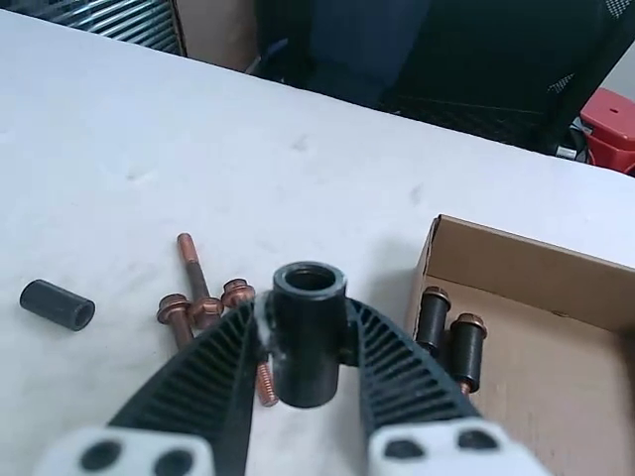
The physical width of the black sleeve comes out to 2.4 cm.
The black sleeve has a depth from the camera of 11.4 cm.
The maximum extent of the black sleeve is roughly 4.0 cm.
